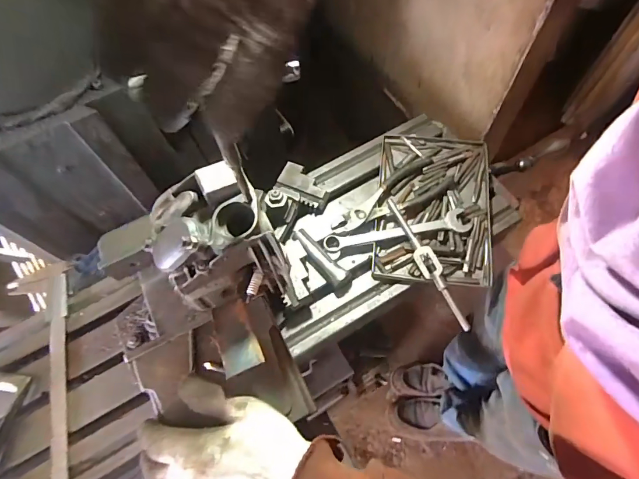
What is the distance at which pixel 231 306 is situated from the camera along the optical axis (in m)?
0.389

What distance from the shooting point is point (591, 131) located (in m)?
1.541

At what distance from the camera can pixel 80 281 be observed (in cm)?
56.3

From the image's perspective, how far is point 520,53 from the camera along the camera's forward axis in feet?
2.807

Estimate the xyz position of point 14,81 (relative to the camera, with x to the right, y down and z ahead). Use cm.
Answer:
(-38.6, -20.0, 49.4)

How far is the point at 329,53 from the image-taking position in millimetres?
1224

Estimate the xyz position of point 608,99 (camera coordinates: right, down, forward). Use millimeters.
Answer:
(1049, -507, 1439)

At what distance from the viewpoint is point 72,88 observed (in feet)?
1.750

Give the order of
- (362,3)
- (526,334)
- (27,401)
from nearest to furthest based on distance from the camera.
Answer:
(526,334) → (27,401) → (362,3)

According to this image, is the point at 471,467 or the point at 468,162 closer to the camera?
the point at 468,162

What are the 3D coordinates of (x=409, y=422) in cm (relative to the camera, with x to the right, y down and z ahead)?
(25.2, 51.2, 110.3)

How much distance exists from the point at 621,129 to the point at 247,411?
1.029 ft

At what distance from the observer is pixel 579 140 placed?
5.356ft

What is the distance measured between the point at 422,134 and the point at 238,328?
456 mm

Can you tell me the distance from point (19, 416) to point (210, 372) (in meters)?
0.317

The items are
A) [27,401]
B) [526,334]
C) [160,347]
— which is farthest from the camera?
[27,401]

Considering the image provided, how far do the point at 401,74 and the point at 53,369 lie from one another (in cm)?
122.6

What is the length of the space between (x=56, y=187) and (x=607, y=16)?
74.31 inches

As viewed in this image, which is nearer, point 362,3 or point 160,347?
point 160,347

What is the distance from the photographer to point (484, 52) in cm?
91.9

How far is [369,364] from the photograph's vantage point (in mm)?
1375

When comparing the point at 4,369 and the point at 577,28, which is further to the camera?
the point at 577,28

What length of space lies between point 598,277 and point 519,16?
820mm
